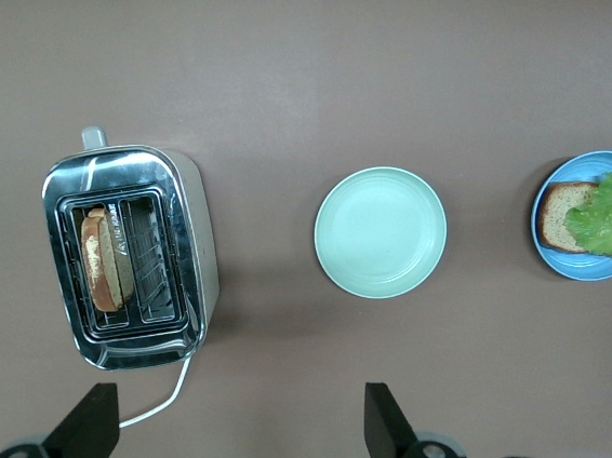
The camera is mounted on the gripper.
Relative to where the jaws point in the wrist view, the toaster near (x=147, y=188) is 8.5 centimetres up.
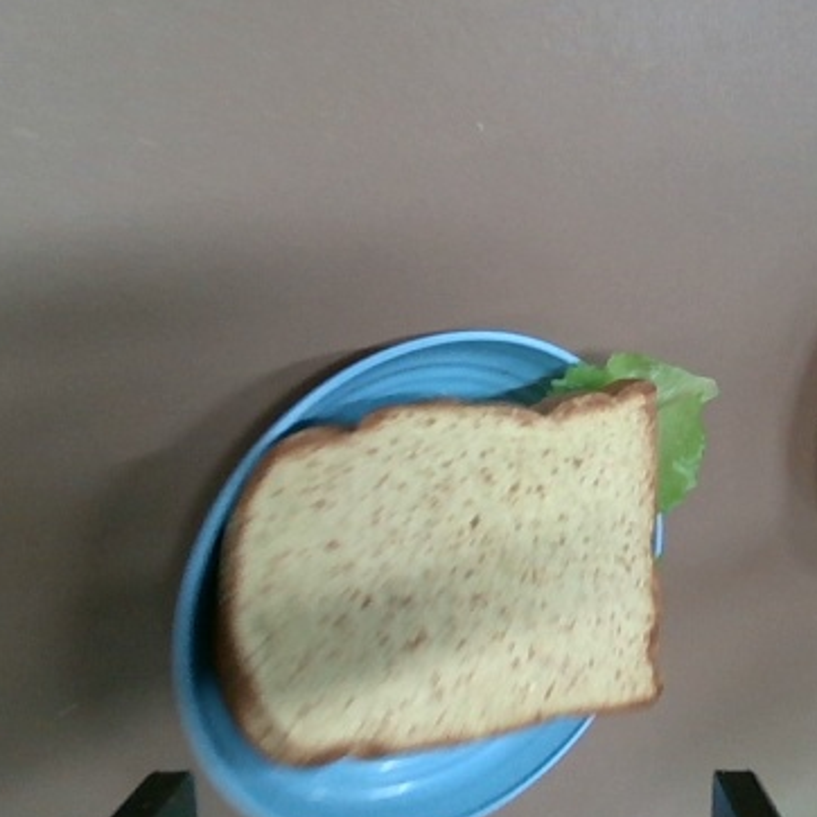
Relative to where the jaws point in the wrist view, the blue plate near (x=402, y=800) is 9.0 centimetres down.
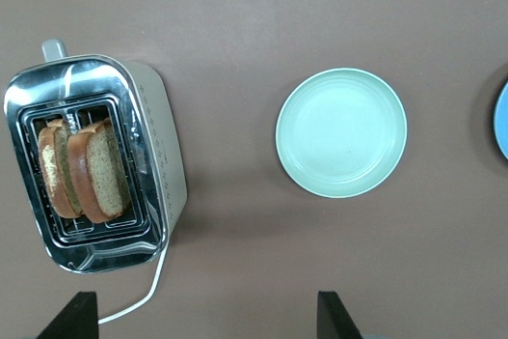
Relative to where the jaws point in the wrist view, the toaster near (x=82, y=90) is 11.3 centimetres up.
